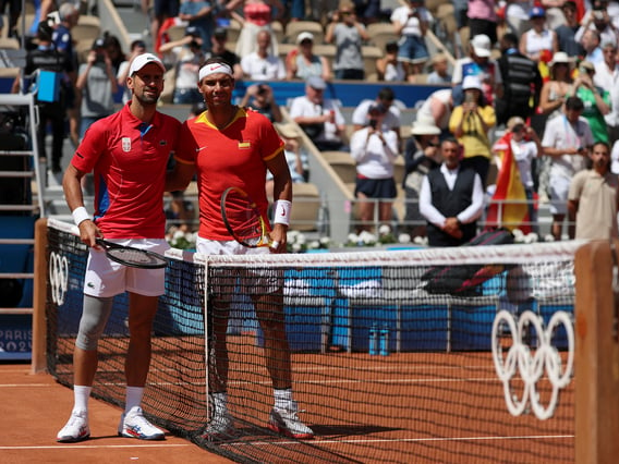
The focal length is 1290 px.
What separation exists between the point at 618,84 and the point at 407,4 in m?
6.33

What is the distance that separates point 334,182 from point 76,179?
9450 mm

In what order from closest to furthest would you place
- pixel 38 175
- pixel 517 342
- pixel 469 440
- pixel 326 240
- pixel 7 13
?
pixel 517 342, pixel 469 440, pixel 38 175, pixel 326 240, pixel 7 13

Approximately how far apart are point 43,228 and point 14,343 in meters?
1.41

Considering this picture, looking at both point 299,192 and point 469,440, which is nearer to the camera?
point 469,440

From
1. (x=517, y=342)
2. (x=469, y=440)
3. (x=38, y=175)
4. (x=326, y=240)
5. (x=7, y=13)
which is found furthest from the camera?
(x=7, y=13)

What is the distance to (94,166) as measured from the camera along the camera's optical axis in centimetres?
789

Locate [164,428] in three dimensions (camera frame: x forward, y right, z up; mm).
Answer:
(8287, -933, -1261)

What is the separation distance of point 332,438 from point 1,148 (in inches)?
224

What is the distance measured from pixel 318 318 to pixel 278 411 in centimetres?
470

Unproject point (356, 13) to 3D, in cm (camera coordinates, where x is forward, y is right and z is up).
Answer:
(2375, 87, 401)

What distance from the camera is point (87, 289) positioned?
784 cm

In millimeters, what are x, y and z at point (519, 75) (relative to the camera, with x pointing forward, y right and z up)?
(18910, 3059, 2281)

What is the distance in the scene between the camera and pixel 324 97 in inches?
759

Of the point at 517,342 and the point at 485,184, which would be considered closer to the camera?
the point at 517,342

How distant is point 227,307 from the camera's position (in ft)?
26.2

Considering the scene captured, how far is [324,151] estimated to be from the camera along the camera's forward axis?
1849 centimetres

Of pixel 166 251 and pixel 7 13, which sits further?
pixel 7 13

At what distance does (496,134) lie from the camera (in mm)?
20002

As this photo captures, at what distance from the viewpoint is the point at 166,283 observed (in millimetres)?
9388

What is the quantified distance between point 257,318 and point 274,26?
15.3 m

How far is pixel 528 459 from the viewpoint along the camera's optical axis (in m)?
6.94

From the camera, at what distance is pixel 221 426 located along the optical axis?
783 cm
